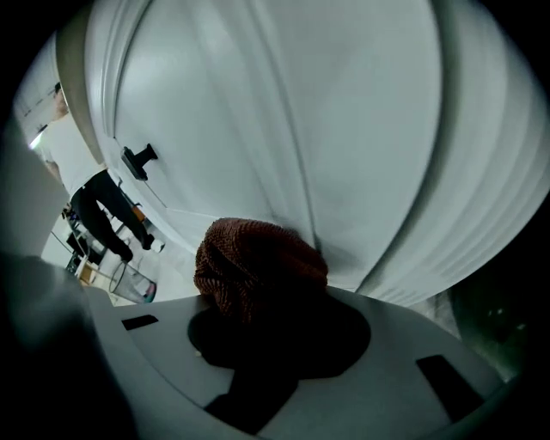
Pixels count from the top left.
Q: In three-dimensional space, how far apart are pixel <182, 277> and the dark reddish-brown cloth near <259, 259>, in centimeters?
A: Roughly 92.9 cm.
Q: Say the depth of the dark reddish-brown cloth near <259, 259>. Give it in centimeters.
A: Roughly 7.9 cm.
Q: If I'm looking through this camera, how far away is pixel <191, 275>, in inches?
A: Roughly 26.9 in.
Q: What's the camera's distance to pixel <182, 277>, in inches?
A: Roughly 27.1 in.
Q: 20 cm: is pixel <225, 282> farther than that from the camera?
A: No.
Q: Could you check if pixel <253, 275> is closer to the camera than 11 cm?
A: Yes.
